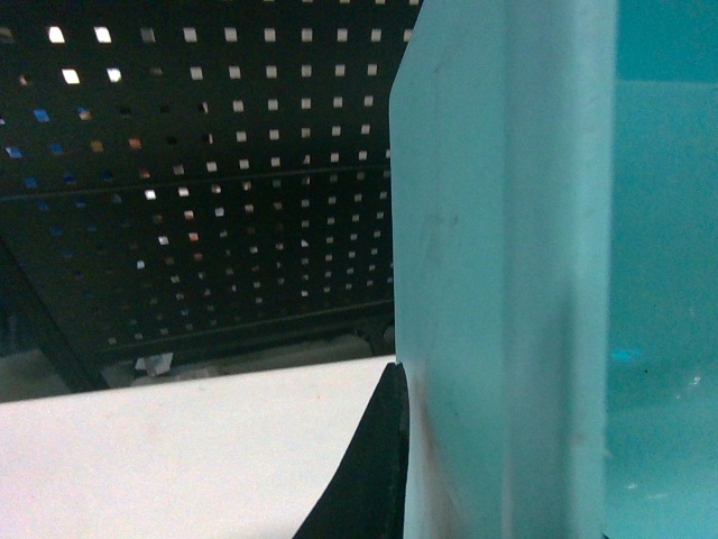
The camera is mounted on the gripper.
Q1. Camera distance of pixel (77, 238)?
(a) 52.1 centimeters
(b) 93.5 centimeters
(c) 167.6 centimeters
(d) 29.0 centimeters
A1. a

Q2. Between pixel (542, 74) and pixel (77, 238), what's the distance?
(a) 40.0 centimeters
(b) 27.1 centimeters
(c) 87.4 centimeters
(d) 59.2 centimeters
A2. d

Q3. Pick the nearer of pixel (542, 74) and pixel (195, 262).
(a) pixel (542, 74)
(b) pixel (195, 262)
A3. a

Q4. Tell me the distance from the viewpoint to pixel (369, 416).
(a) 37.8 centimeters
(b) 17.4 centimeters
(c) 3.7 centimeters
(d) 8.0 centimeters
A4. d

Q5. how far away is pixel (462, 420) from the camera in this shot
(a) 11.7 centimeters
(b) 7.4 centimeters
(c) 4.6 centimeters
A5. b

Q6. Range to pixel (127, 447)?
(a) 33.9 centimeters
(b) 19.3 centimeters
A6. a

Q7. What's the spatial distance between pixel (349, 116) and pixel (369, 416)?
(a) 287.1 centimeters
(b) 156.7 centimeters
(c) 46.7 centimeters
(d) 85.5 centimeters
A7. c

